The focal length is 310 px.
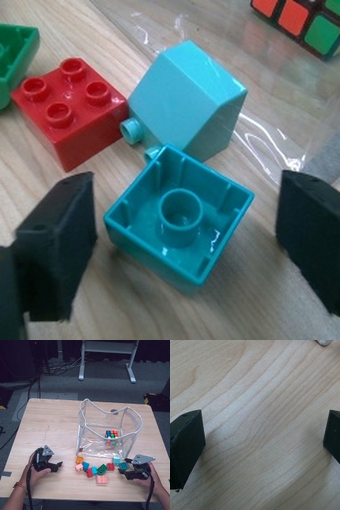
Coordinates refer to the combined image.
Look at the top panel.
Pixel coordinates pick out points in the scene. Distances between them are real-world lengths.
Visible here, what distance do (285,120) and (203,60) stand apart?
52 mm

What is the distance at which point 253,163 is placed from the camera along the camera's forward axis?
4.89 inches

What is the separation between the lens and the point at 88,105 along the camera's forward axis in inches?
4.37

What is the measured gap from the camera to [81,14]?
17.0cm

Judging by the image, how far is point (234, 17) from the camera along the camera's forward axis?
6.91 inches

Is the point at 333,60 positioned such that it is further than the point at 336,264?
Yes

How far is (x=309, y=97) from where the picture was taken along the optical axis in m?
0.145

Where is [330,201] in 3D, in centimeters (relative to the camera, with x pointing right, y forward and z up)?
(3.6, 7.0, -0.7)

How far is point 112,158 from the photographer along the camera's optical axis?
0.122 metres

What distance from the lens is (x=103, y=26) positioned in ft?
0.542

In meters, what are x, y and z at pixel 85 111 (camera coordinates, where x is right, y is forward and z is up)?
(-0.030, 0.110, 0.021)

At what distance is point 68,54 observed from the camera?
0.500 feet

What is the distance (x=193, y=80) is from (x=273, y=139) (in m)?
0.050

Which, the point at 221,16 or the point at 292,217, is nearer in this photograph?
the point at 292,217

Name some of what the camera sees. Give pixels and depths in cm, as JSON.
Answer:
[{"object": "overturned teal brick", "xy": [180, 216], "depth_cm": 10.6}]

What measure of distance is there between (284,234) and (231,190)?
0.019 meters

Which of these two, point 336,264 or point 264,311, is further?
point 264,311
